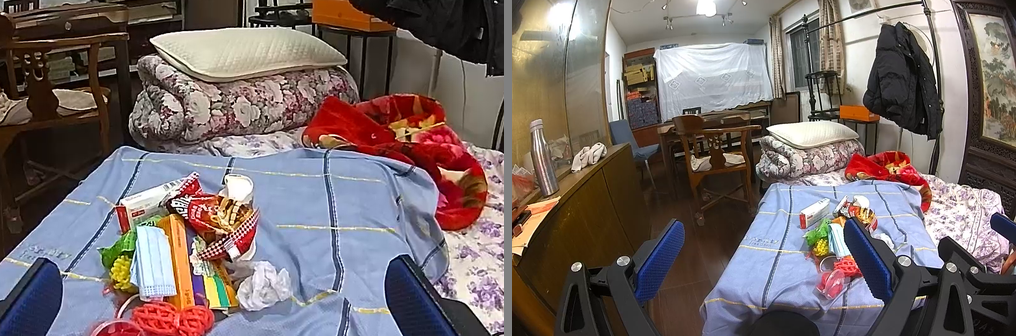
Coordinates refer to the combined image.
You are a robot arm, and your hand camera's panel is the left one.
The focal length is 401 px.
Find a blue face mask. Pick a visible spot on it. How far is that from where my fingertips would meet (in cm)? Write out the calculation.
Where the fingertips would meet: at (230, 259), depth ≈ 12.9 cm
Blue face mask: at (152, 270), depth ≈ 34.9 cm
Forward = object depth − fingertip depth = 34.9 − 12.9 = 22.0 cm
Right of the fingertips ≈ -6.9 cm
Down from the fingertips ≈ 7.4 cm
Straight-line distance = √(forward² + right² + down²) = √(22.0² + (-6.9)² + 7.4²) = 24.2 cm
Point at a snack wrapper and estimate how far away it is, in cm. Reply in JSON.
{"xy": [224, 213], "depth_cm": 40.3}
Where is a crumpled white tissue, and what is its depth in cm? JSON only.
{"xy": [263, 286], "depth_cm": 35.2}
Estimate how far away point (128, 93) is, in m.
1.923
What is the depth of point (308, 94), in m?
1.422
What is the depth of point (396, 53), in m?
1.721
